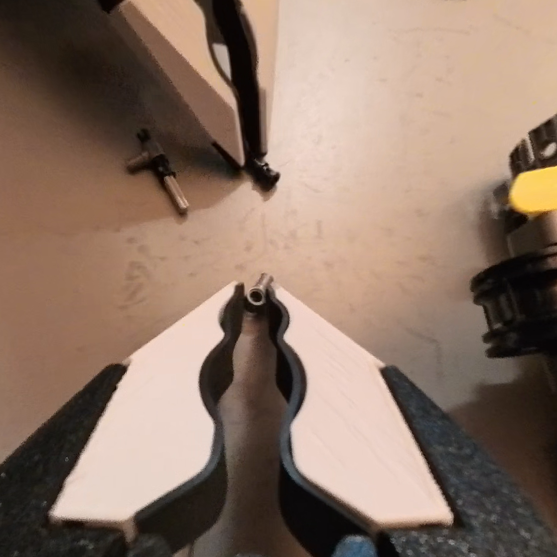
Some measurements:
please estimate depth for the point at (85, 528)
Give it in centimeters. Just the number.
5.7
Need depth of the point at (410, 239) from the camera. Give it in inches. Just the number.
7.0
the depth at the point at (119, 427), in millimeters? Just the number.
74
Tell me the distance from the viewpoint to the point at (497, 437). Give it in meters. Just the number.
0.150
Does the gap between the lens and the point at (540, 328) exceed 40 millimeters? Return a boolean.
True
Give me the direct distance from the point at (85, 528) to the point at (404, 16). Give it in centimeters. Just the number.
24.9
